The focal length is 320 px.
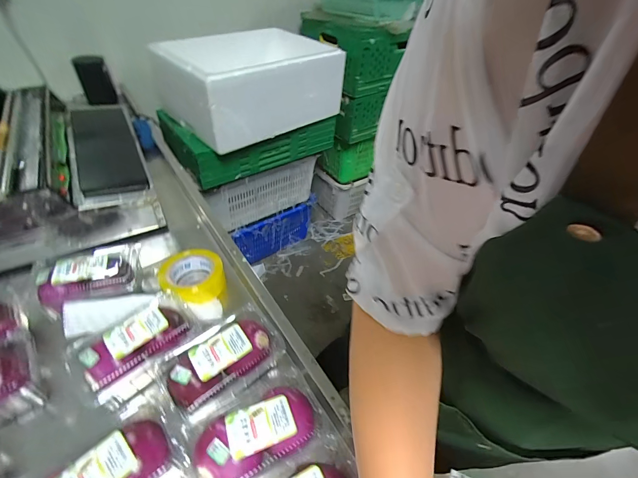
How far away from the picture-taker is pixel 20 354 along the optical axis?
45.7 cm

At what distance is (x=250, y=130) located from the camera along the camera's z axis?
107.8 cm

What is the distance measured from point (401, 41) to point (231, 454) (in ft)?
5.19

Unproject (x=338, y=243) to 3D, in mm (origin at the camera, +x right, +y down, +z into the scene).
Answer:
(113, 25, 1839)

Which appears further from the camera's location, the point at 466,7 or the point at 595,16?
the point at 466,7

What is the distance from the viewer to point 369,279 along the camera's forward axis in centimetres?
26.2

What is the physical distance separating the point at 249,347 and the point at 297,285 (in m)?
1.14

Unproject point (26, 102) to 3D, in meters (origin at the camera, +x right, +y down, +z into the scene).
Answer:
(-0.685, -0.320, 0.745)

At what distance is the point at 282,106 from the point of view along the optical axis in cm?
109.4

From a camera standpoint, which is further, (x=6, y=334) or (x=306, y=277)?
(x=306, y=277)

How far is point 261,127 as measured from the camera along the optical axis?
109.4cm

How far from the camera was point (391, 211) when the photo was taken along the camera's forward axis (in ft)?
0.70

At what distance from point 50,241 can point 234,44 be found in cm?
91.5

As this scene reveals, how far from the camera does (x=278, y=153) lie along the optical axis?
1.23 meters

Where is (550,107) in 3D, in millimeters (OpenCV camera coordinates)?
(93, -53, 128)

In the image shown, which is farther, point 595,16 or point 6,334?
point 6,334

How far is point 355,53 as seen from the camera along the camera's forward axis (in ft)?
4.22

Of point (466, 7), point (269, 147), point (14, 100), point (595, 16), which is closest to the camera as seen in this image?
point (595, 16)

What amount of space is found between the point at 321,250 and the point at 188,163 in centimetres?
85.2

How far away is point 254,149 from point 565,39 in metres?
1.08

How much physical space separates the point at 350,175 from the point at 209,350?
1527 mm

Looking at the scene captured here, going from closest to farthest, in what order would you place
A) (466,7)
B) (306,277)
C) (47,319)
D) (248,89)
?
(466,7) < (47,319) < (248,89) < (306,277)

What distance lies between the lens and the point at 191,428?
41.0cm
